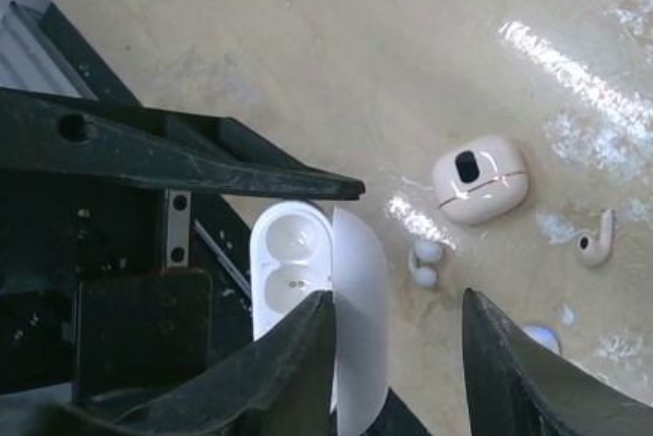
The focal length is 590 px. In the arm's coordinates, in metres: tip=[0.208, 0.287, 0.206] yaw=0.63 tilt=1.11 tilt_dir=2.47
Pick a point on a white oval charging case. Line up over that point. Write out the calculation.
White oval charging case: at (304, 252)
Where the gripper would land: (573, 314)
Error right in the picture ≈ -0.029 m
Error up in the picture ≈ 0.014 m
Picture right, in the arm's axes = (cos(yaw), sin(yaw)) = (cos(0.63), sin(0.63)) = (0.808, 0.589)
Picture up, in the arm's axes = (-sin(yaw), cos(yaw)) = (-0.589, 0.808)
Move = error right × picture right + error up × picture up = -0.029 × (0.808, 0.589) + 0.014 × (-0.589, 0.808) = (-0.032, -0.006) m
Target = tip + move = (0.208, 0.287) + (-0.032, -0.006) = (0.176, 0.281) m
Distance to move = √((-0.032)² + (-0.006)²) = 0.033 m
Lined up already (within 0.02 m)? 0.033 ≥ 0.02, so no
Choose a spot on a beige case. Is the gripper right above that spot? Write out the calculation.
Beige case: at (468, 200)
Where the gripper would land: (573, 314)
Error right in the picture ≈ -0.048 m
Error up in the picture ≈ 0.063 m
Picture right, in the arm's axes = (cos(yaw), sin(yaw)) = (cos(0.63), sin(0.63)) = (0.808, 0.589)
Picture up, in the arm's axes = (-sin(yaw), cos(yaw)) = (-0.589, 0.808)
Move = error right × picture right + error up × picture up = -0.048 × (0.808, 0.589) + 0.063 × (-0.589, 0.808) = (-0.076, 0.023) m
Target = tip + move = (0.208, 0.287) + (-0.076, 0.023) = (0.132, 0.310) m
Distance to move = √((-0.076)² + 0.023²) = 0.079 m
Lined up (within 0.02 m)? 0.079 ≥ 0.02, so no
